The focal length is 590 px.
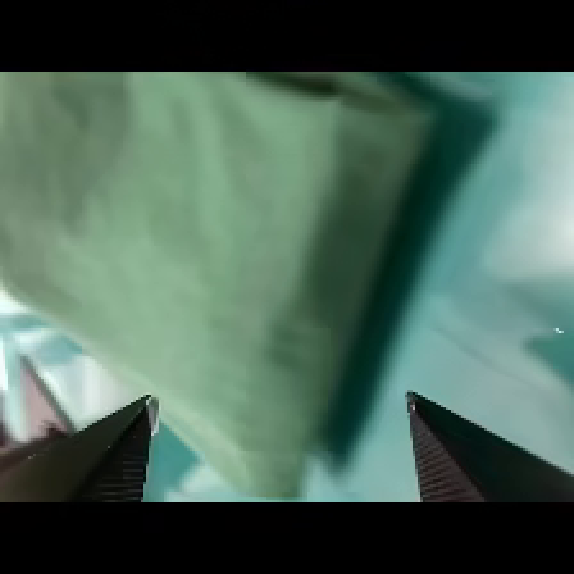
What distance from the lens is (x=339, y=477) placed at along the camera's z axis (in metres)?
0.215

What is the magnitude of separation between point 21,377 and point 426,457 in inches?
19.15

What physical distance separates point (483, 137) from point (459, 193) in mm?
14

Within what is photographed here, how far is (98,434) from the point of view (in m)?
0.135

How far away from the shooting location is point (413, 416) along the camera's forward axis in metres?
0.167

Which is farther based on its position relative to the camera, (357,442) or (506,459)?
(357,442)

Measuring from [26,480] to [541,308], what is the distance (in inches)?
4.70

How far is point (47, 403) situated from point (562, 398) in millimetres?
451

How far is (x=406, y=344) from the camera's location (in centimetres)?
17.5

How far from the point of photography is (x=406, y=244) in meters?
0.166

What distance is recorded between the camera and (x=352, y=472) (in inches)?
8.20

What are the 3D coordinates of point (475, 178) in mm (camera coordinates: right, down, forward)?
(56, -35, 145)

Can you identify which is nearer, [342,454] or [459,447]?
[459,447]

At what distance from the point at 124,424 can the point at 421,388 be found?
0.087 metres

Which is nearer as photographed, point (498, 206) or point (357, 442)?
point (498, 206)

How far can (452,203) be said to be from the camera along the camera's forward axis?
0.497 ft

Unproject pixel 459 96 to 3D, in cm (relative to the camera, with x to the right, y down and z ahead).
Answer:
(5.2, -5.4, 14.4)

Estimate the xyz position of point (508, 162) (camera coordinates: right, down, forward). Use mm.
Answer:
(61, -37, 138)

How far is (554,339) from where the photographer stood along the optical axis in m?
0.139

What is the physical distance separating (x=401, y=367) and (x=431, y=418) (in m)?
0.027

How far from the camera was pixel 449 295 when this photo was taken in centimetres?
15.9
